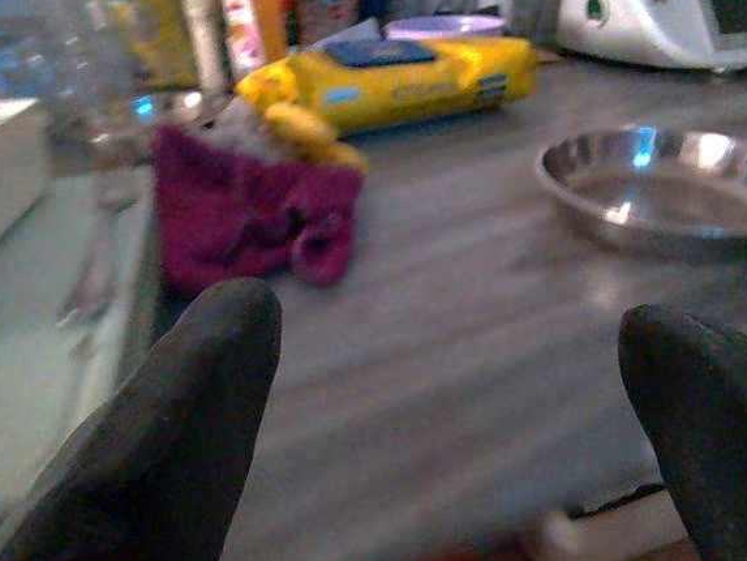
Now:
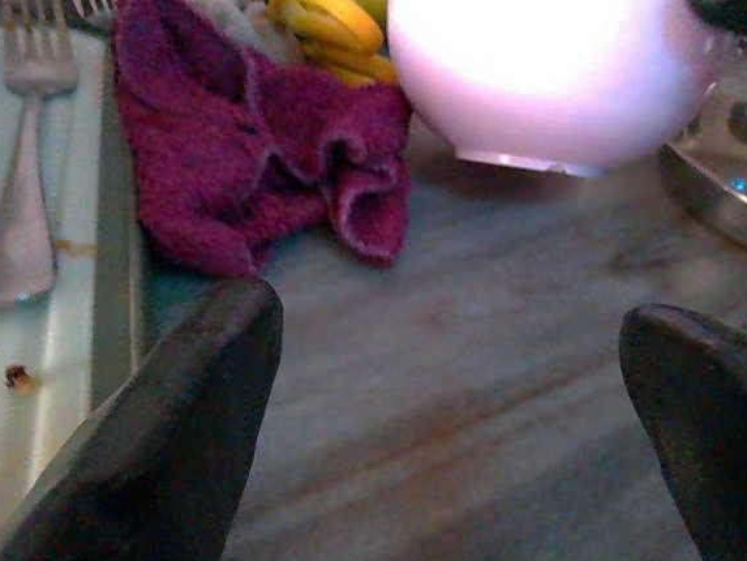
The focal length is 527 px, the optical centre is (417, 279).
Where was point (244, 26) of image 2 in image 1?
[252, 143]
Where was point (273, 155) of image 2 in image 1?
[252, 220]
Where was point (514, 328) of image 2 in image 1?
[416, 313]
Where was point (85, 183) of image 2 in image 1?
[133, 252]
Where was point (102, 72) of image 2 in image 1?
[154, 188]
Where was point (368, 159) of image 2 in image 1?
[313, 216]
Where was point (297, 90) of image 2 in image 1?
[273, 178]
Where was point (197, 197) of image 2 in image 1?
[197, 251]
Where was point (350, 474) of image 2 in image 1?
[278, 402]
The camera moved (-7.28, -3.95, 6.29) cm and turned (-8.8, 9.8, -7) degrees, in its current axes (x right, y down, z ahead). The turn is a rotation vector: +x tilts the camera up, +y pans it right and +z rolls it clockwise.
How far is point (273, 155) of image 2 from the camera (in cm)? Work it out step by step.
In image 1: (252, 220)
Lens distortion: small
Without the rotation = (252, 220) rotated by (8.8, -9.8, 7) degrees = (153, 100)
Shift in x = 153 - 273 = -120 px
Pixels from centre = 153 - 417 = -264 px
Depth = (focal length * move right - pixels from centre * move ahead) / shift = (527 * (-7.28) - (-264) * 6.29) / (-120) = (-3836.56 - (-1660.56)) / (-120) = -2176 / (-120) = 18.1 cm
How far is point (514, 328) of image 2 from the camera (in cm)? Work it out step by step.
In image 1: (416, 313)
Lens distortion: small
Without the rotation = (416, 313) rotated by (8.8, -9.8, 7) degrees = (326, 226)
Shift in x = 326 - 514 = -188 px
Pixels from centre = 326 - 417 = -91 px
Depth = (focal length * move right - pixels from centre * move ahead) / shift = (527 * (-7.28) - (-91) * 6.29) / (-188) = (-3836.56 - (-572.39)) / (-188) = -3264.17 / (-188) = 17.4 cm
